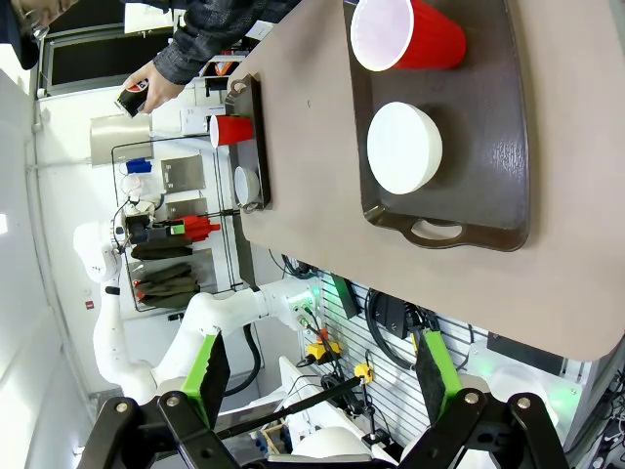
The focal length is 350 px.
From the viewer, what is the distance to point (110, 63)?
3.341 meters

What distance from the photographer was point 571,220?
0.286 m

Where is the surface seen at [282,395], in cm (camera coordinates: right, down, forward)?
(-14.6, 64.4, 139.8)

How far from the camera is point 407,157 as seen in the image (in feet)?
1.311

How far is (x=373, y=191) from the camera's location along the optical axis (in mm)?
546

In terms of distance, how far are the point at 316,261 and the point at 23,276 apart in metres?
3.859

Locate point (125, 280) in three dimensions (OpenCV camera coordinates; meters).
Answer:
(-2.477, 0.497, 4.106)

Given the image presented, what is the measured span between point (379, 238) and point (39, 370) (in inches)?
163.75

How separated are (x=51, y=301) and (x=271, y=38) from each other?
4.413 meters

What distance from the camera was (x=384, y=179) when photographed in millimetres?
444

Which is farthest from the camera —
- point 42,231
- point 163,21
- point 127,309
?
point 127,309

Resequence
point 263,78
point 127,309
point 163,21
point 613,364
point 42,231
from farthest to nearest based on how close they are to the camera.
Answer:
point 127,309
point 42,231
point 163,21
point 263,78
point 613,364

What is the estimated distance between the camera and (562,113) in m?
0.270

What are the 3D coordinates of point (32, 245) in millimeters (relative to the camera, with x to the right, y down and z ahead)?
(-3341, 40, 3214)

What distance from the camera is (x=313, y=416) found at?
1225mm

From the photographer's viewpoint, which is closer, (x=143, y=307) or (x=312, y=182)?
(x=312, y=182)

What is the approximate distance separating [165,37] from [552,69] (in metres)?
4.481

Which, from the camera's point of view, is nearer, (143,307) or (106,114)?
(106,114)

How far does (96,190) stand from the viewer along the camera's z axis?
3.726m

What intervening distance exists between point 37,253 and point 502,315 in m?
4.641

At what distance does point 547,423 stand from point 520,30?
370 millimetres

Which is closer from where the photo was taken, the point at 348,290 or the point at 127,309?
the point at 348,290

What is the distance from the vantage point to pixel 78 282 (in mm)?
3859
